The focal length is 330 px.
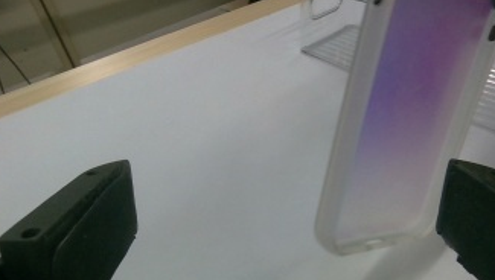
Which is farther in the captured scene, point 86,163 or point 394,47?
point 86,163

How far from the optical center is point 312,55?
0.36 m

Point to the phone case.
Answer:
[408,113]

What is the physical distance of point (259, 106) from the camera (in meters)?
0.29

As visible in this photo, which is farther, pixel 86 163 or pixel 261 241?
pixel 86 163

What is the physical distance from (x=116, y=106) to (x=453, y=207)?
29.3 centimetres

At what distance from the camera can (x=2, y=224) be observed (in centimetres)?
21.6

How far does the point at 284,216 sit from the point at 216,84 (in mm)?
170

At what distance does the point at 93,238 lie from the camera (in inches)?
2.81

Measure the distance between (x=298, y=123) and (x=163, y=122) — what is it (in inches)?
4.51

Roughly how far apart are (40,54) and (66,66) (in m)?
0.10

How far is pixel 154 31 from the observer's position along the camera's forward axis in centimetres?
153.9

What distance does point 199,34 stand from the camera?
47.9 cm

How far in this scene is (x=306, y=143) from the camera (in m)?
0.25

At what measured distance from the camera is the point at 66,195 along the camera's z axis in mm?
72

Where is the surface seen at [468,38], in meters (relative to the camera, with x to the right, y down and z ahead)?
(0.088, -0.040, 0.131)

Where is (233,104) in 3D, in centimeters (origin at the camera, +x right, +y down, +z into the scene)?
(-1.2, -3.2, 30.0)

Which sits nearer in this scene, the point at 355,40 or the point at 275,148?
the point at 275,148
